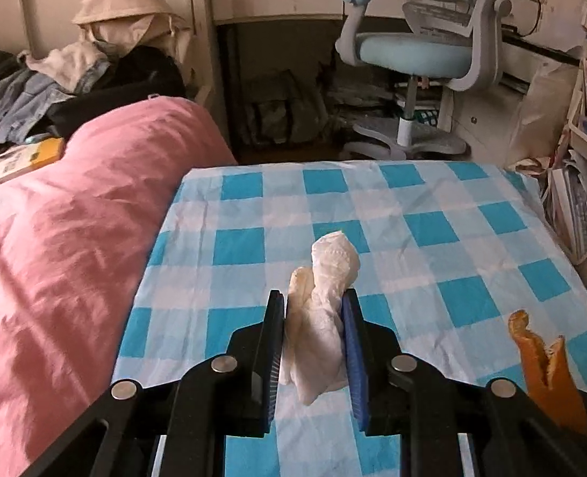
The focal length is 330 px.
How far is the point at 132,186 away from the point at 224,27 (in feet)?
2.84

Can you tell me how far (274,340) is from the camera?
0.310ft

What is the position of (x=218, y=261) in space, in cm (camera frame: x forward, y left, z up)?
(34.6, 7.9, -2.4)

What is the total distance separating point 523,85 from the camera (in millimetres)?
742

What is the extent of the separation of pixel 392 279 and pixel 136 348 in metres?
0.25

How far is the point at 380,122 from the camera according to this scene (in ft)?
3.81

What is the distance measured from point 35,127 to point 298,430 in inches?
31.33

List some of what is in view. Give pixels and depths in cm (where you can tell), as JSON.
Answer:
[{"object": "blue-grey desk chair", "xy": [424, 40], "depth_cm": 63.3}, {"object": "pink duvet", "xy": [15, 271]}, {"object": "blue-and-white checked cloth", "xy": [419, 239], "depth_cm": 36.0}, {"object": "crumpled white tissue", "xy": [322, 314], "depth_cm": 11.3}]

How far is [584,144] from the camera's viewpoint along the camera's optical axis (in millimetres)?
618

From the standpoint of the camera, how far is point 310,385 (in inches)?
4.31

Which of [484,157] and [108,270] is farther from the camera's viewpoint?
[484,157]

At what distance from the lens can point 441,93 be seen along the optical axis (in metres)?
1.25

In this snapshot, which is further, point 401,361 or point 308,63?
point 308,63

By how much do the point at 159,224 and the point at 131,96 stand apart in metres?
0.40

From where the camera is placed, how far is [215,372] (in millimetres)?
77

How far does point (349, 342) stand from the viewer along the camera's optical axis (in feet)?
0.32

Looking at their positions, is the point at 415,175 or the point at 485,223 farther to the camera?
the point at 415,175

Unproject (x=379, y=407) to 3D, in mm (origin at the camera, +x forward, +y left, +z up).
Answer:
(67, -19, -39)
